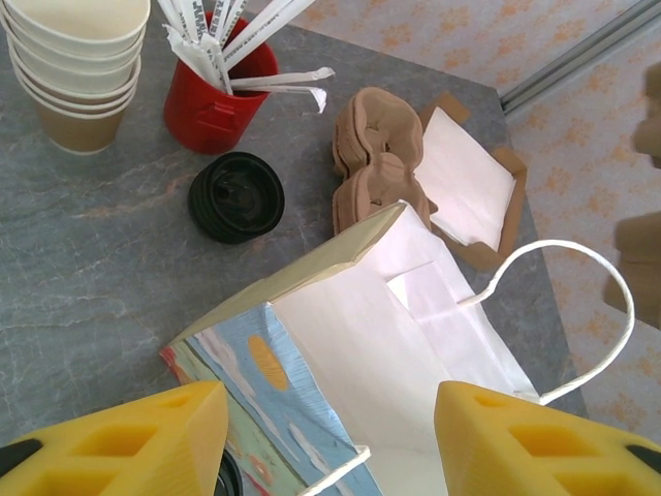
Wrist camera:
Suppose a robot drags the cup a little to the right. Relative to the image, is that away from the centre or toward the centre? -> toward the centre
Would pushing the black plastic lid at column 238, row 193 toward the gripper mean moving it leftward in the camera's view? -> no
